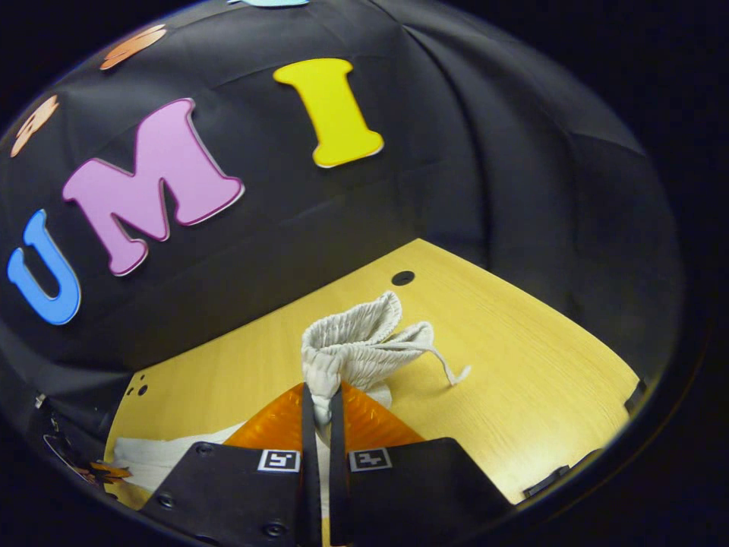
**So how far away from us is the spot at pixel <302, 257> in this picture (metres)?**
0.541 m.

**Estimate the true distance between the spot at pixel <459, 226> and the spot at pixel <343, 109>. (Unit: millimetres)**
453 mm.

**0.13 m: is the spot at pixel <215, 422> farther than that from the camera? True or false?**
True.

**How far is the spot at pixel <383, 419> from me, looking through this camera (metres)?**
0.090 m.

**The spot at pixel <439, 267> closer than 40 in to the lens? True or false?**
True.

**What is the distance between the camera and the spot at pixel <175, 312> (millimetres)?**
452 mm.

